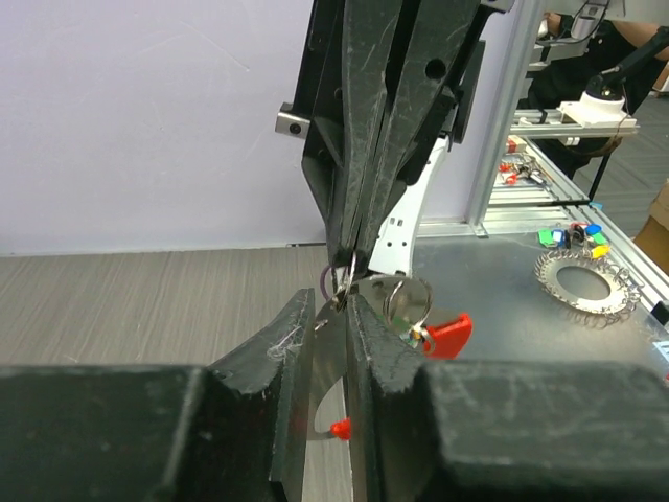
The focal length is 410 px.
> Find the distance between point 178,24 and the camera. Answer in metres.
about 0.588 metres
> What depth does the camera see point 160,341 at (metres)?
about 0.605 metres
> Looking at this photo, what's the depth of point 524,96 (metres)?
about 1.534 metres
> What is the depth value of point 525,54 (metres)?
about 0.629 metres
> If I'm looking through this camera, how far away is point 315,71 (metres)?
about 0.190 metres
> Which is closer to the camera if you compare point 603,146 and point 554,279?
point 554,279
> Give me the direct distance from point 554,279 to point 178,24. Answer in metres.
about 0.725 metres
